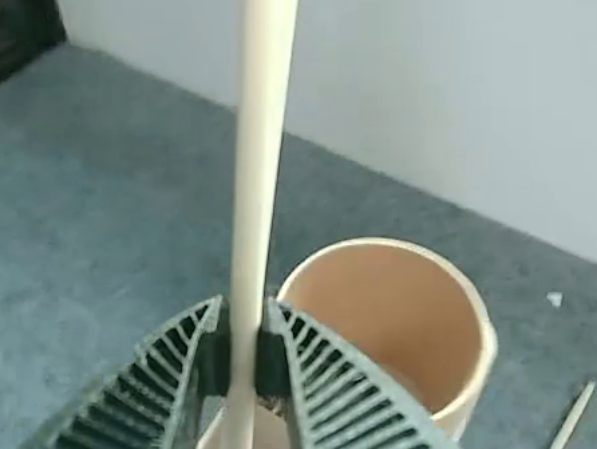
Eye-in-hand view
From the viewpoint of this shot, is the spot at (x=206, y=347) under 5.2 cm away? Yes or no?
No
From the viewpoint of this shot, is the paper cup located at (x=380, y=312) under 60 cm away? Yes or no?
Yes
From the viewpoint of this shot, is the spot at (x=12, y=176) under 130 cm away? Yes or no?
Yes
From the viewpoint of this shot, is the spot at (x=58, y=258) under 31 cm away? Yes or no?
No
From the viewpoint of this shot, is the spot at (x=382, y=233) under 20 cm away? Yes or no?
No
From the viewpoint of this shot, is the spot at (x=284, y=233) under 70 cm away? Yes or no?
Yes
